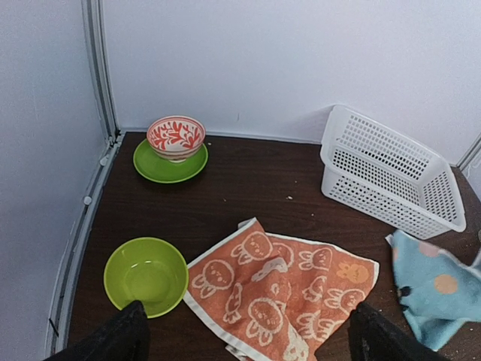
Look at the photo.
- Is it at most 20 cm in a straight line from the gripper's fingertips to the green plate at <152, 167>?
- No.
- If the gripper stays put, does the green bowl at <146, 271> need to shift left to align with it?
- No.
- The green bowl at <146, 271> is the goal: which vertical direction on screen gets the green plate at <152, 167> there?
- Down.
